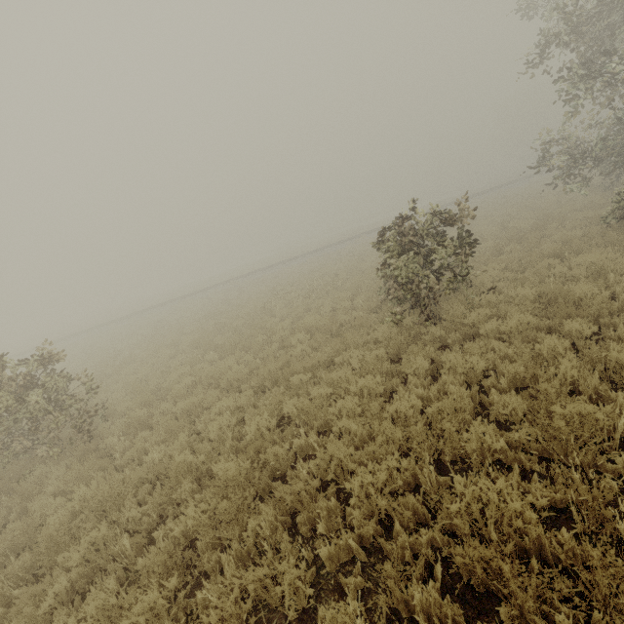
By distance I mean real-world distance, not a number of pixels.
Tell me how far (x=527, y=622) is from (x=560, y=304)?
6.33m

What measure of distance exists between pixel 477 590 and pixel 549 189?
2930 cm

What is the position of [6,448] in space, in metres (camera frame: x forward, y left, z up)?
(7.88, 7.72, -3.43)

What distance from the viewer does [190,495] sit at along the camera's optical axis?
525cm

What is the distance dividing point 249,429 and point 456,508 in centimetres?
361

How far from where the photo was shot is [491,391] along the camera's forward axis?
5230 mm

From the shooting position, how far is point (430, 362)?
22.8 ft

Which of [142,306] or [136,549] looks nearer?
[136,549]

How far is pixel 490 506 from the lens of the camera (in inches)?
132

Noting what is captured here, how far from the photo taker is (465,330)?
7.46 m

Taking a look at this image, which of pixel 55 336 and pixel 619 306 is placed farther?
pixel 55 336

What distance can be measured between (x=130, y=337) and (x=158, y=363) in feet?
29.0

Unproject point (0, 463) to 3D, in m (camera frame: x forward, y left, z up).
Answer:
(7.47, 7.46, -3.63)

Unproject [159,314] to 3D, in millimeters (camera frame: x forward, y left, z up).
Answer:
(29094, 14229, -227)

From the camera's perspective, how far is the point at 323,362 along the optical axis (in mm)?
8500

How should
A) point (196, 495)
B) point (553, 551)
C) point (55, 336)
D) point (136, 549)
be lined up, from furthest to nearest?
point (55, 336), point (196, 495), point (136, 549), point (553, 551)

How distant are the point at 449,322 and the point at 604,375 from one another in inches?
119

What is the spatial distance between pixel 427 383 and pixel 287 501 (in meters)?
3.50

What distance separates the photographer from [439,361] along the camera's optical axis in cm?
657

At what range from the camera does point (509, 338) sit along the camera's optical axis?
703 centimetres

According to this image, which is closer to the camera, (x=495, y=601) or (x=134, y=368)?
(x=495, y=601)

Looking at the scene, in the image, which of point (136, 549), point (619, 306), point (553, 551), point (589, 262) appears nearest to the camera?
point (553, 551)
